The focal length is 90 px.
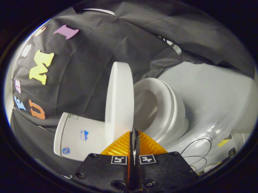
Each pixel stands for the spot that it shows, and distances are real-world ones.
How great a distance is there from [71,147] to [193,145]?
2.261 ft

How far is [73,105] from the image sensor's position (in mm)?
926

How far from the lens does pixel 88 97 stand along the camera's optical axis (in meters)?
0.957

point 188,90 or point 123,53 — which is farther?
point 123,53

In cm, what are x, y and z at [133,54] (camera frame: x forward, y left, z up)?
(82.3, -3.9, 51.6)

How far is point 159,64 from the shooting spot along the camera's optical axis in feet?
2.947

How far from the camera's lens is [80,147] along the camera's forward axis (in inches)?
12.98

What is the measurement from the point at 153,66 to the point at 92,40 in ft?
2.501

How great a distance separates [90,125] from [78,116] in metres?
0.120

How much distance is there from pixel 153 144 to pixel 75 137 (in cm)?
48.4

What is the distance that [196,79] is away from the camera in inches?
20.90

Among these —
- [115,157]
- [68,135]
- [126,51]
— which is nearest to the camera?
[115,157]

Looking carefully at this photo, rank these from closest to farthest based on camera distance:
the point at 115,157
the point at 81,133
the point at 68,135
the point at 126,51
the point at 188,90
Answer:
the point at 115,157
the point at 68,135
the point at 81,133
the point at 188,90
the point at 126,51

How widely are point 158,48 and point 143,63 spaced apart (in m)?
0.278

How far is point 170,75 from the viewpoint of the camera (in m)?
0.832

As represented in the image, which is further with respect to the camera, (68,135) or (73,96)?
(73,96)

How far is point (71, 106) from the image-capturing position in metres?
0.916

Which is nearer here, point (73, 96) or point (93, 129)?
point (93, 129)

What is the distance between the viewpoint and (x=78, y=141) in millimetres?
361

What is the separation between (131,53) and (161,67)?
1.267 feet

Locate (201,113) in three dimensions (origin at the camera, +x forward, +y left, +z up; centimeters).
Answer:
(38.9, -45.9, -12.1)

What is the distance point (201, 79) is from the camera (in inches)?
18.85

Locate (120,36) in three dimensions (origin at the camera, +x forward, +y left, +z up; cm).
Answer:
(64.8, 9.5, 68.6)
